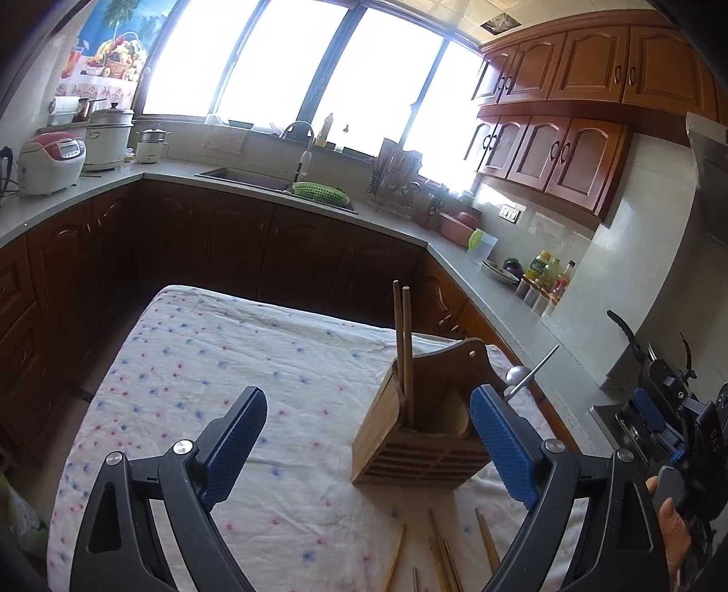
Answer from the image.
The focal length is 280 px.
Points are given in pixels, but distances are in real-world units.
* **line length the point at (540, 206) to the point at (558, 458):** 67.7 inches
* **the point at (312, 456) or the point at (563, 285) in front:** the point at (312, 456)
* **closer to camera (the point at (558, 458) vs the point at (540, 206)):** the point at (558, 458)
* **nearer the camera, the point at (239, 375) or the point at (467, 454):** the point at (467, 454)
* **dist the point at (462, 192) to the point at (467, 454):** 76.5 inches
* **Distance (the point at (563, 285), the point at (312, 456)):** 49.3 inches
